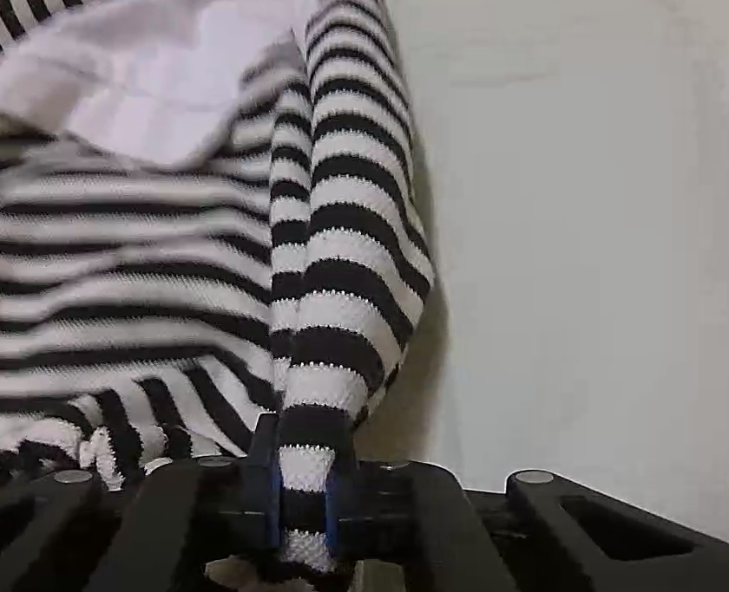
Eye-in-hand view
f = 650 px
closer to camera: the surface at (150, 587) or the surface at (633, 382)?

The surface at (150, 587).

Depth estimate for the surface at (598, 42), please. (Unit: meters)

0.247 m.

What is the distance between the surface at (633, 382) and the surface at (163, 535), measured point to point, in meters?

0.161 m.

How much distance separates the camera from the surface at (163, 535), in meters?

0.073 m.

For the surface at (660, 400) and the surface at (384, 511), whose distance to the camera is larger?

The surface at (660, 400).

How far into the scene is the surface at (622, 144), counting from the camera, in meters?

0.226 m.

